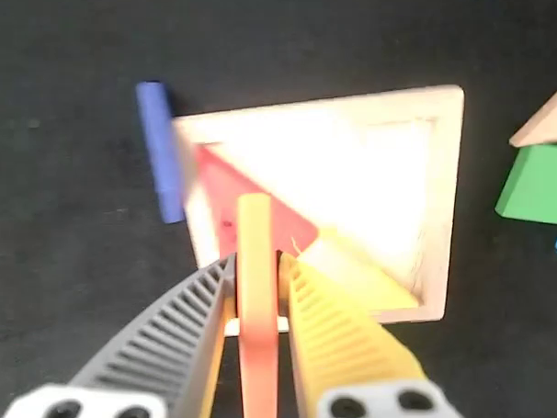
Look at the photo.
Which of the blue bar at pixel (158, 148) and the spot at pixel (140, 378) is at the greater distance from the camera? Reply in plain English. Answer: The blue bar at pixel (158, 148) is further.
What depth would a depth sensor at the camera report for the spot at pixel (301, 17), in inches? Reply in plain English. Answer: It's about 6.9 in away.
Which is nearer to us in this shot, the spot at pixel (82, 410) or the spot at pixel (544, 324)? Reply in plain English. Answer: The closer one is the spot at pixel (82, 410).
